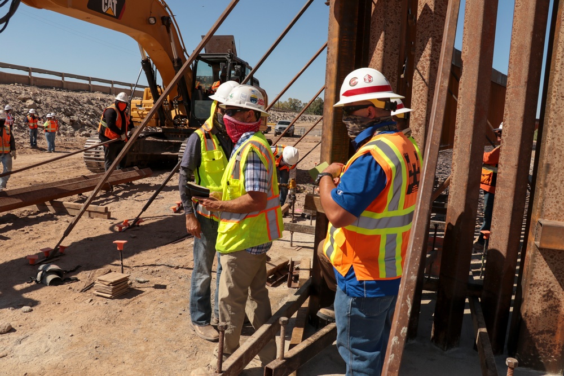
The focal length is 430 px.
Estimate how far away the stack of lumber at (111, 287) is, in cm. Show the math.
Endpoints: (93, 286), (129, 286)
Physical size ≈ 37.9 cm
Size in pixels = 129 − 93 = 36 px
Distance from the camera = focal length × physical size ÷ size in pixels = 430 × 37.9 ÷ 36 = 452.7 cm
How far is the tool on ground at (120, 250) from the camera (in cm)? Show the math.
Endpoints: (124, 240), (121, 272)
Physical size ≈ 37.4 cm
Size in pixels = √((124 − 121)² + (272 − 240)²) = 32 px
Distance from the camera = focal length × physical size ÷ size in pixels = 430 × 37.4 ÷ 32 = 502.6 cm
